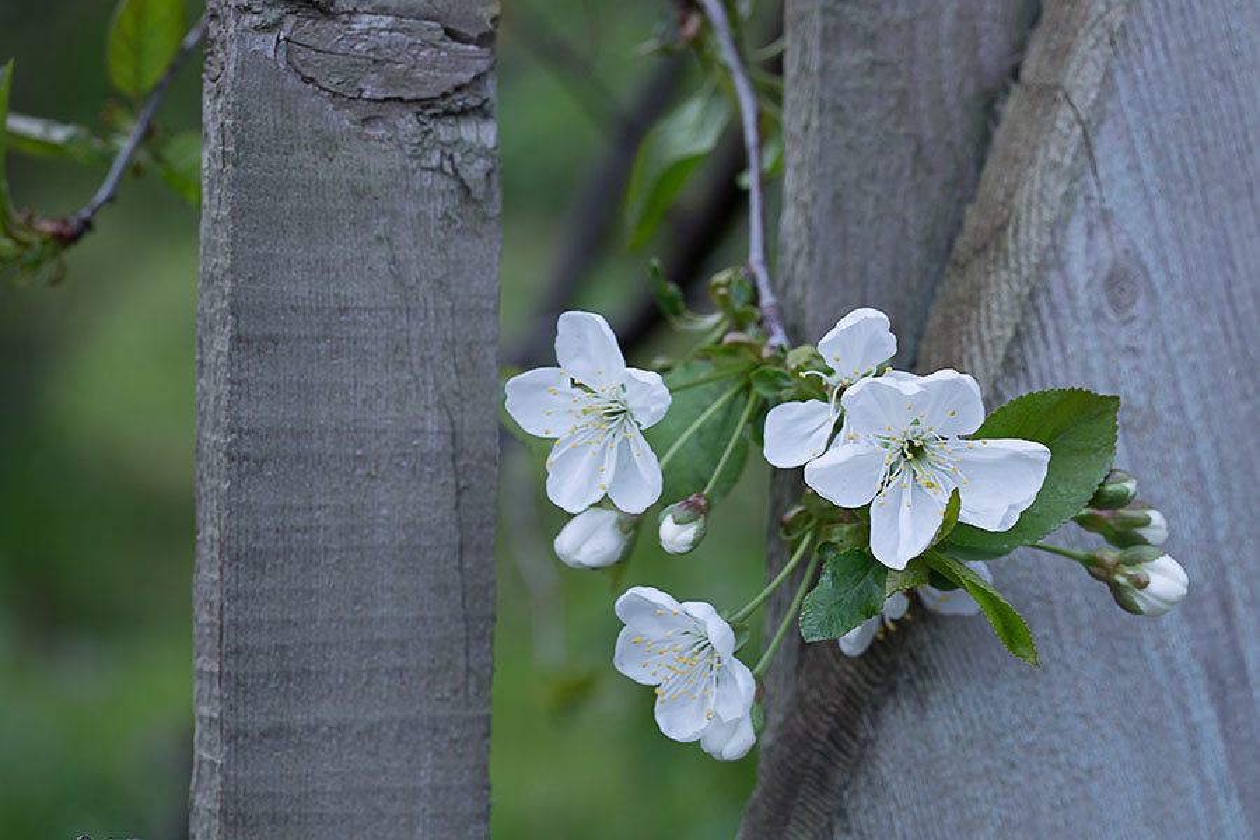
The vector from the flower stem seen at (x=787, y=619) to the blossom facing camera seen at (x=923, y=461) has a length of 3.0 centimetres.
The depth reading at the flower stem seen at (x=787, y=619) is 19.3 centimetres.
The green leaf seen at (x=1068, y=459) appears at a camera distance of 18.1 centimetres.
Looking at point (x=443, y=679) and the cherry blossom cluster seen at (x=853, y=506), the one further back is point (x=443, y=679).
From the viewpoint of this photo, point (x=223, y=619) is 19.4 centimetres away.
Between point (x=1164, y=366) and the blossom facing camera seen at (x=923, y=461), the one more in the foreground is the blossom facing camera seen at (x=923, y=461).
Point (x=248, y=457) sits 19.4 centimetres from the camera.
